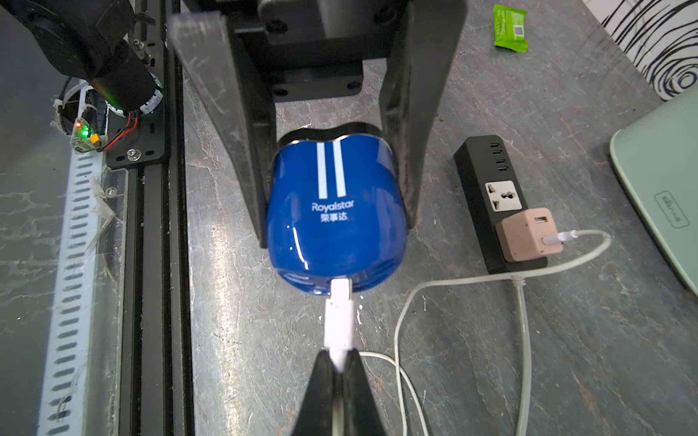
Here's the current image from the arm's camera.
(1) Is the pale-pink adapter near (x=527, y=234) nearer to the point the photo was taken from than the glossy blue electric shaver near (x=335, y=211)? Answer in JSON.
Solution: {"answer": false}
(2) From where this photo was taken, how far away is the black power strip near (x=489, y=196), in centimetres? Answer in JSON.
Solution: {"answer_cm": 29.9}
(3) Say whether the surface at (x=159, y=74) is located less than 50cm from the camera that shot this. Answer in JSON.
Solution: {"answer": true}
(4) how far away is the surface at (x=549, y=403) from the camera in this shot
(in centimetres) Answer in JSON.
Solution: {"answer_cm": 26.1}
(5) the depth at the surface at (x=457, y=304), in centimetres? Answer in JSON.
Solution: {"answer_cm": 28.6}
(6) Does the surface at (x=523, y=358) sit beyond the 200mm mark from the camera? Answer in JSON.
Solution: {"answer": true}
